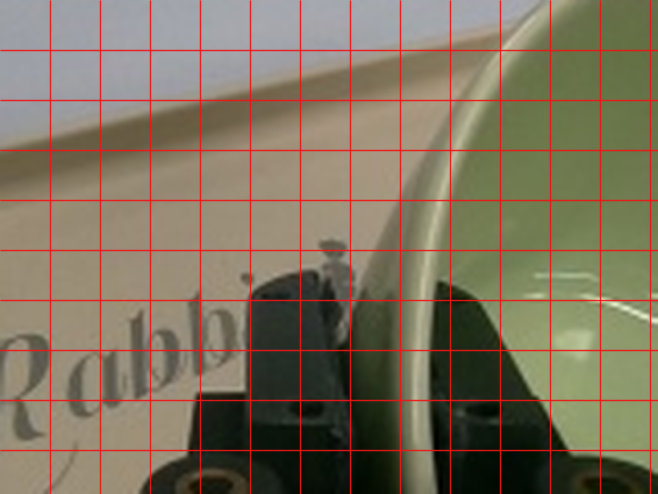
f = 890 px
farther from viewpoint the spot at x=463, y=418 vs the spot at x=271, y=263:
The spot at x=271, y=263.
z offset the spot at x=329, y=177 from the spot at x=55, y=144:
3.3 cm.
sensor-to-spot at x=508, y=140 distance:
11.3 cm.
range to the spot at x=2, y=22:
20.7 cm.
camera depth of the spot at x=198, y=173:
20.2 cm.
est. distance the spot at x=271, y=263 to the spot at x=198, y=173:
2.7 cm.
